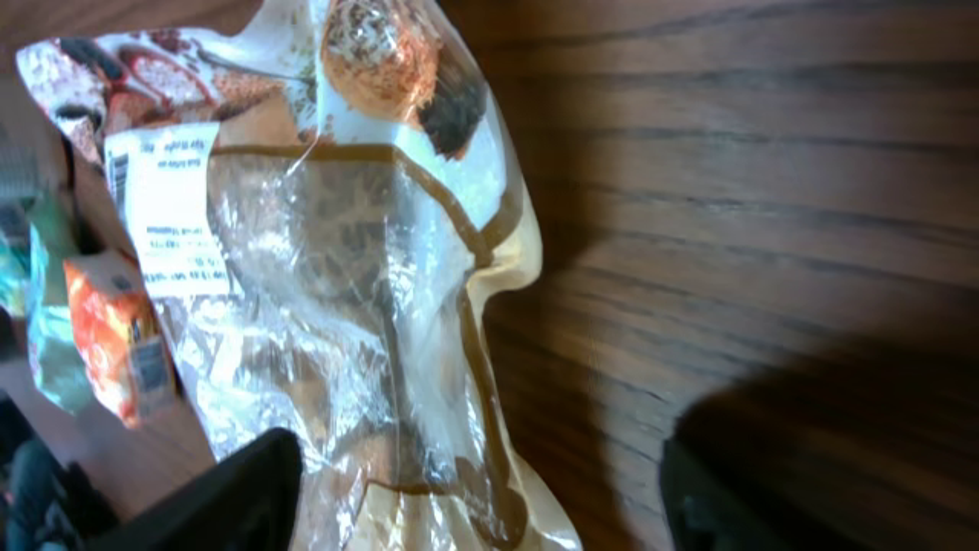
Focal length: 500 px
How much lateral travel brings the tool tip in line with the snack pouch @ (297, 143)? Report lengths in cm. left: 3.6
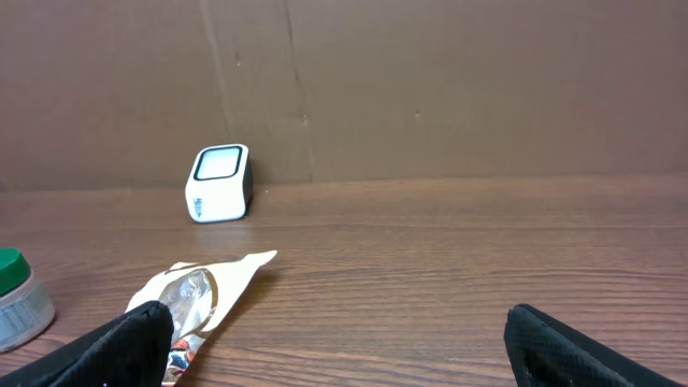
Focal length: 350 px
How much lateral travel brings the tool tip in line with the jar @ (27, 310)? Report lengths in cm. left: 31.1
